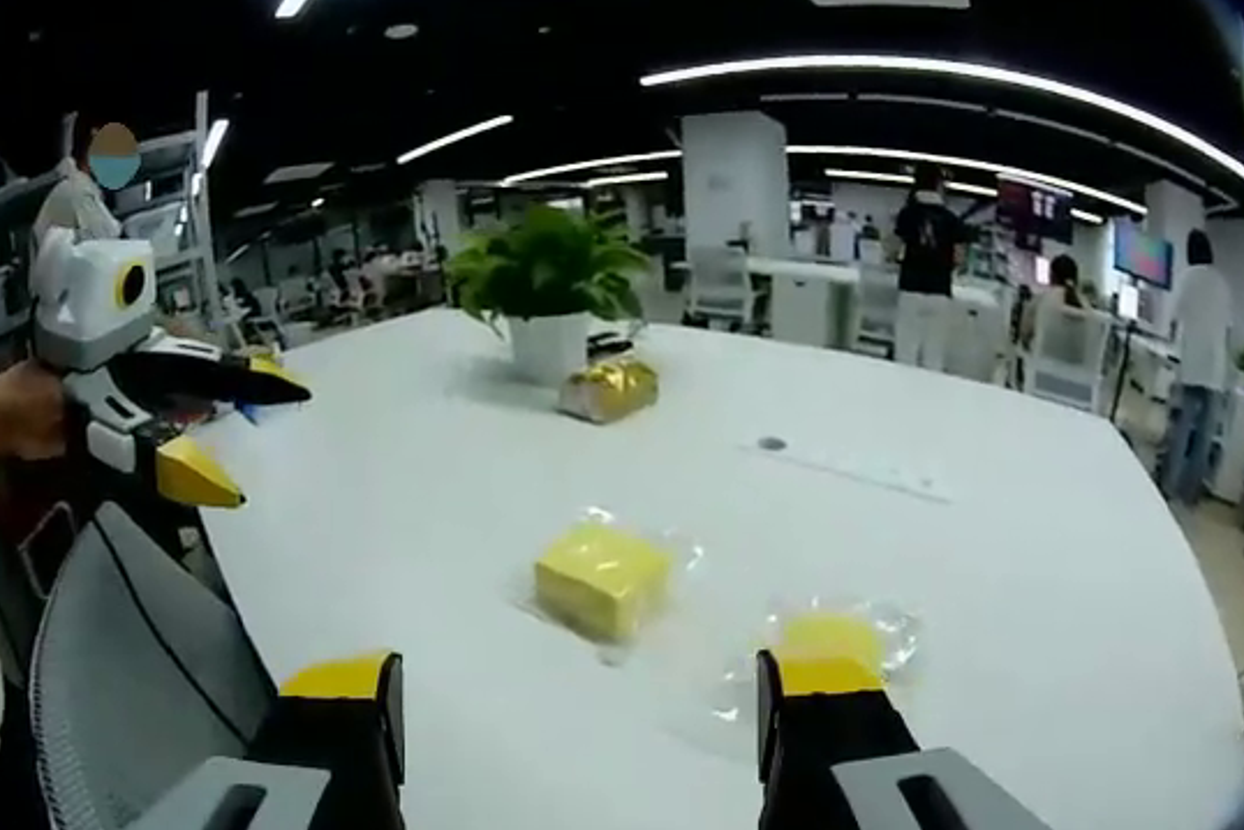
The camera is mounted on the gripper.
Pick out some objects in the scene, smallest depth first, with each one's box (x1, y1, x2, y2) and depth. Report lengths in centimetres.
- yellow wrapped snack cake: [779, 613, 883, 673]; 27.3 cm
- yellow wrapped snack cake: [534, 523, 671, 643]; 34.4 cm
- gold foil package: [557, 356, 659, 423]; 70.1 cm
- green potted plant: [446, 206, 647, 386]; 75.4 cm
- white office chair: [851, 266, 899, 358]; 265.7 cm
- white office chair: [684, 247, 754, 331]; 334.1 cm
- white office chair: [277, 275, 314, 317]; 466.2 cm
- white office chair: [308, 271, 342, 307]; 476.7 cm
- white office chair: [345, 268, 384, 321]; 477.1 cm

